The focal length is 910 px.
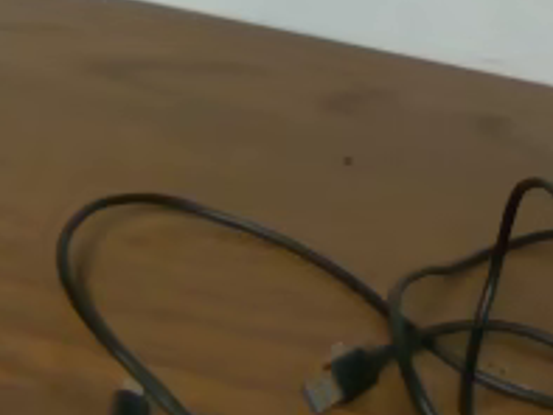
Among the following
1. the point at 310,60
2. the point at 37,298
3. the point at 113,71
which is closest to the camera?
the point at 37,298

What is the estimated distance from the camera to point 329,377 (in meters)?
0.345

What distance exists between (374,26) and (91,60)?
191 millimetres

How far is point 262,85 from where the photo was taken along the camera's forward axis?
54.0cm

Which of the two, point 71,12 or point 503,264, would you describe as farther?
point 71,12

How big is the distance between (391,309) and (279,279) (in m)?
0.050

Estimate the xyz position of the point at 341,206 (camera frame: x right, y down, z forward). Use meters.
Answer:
(0.033, -0.001, 0.446)

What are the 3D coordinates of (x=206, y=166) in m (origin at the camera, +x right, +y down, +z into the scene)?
(-0.033, -0.020, 0.457)

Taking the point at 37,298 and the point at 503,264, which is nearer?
the point at 37,298

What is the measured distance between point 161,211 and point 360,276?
9.5 centimetres

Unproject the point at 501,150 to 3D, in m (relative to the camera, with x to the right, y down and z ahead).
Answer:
(0.131, -0.033, 0.519)

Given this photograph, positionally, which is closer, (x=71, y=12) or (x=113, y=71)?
(x=113, y=71)

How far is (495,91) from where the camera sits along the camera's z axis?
1.935 feet

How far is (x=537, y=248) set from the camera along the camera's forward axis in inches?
17.34

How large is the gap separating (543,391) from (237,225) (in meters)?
0.153

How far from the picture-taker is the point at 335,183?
1.519 feet

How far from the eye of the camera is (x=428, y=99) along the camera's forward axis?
56.2 centimetres

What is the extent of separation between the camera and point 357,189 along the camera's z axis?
46.1cm

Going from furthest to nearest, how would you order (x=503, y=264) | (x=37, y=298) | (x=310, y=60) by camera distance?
1. (x=310, y=60)
2. (x=503, y=264)
3. (x=37, y=298)

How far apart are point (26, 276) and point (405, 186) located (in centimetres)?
19.6

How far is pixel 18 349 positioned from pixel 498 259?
0.217 metres

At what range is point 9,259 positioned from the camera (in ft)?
1.242

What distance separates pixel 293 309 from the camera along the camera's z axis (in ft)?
1.237
